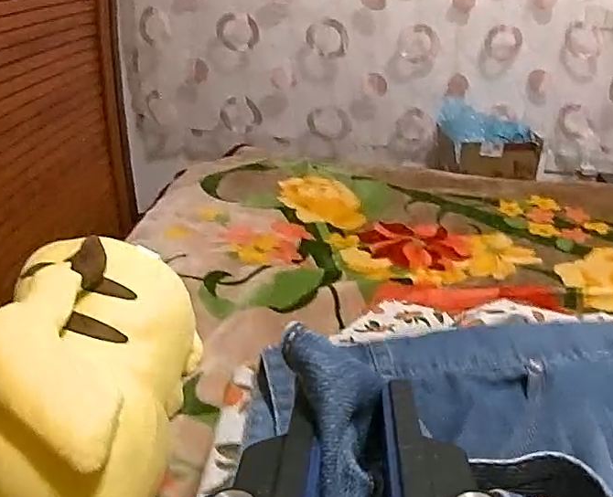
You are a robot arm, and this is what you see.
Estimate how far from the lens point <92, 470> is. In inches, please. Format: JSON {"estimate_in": 17.2}
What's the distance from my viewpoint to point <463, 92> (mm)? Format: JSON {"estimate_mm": 1928}
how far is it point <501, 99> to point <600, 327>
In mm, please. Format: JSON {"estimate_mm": 1731}
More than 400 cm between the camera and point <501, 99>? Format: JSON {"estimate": false}
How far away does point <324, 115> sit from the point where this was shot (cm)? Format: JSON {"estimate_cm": 202.2}
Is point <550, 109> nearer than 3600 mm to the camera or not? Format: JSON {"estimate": true}
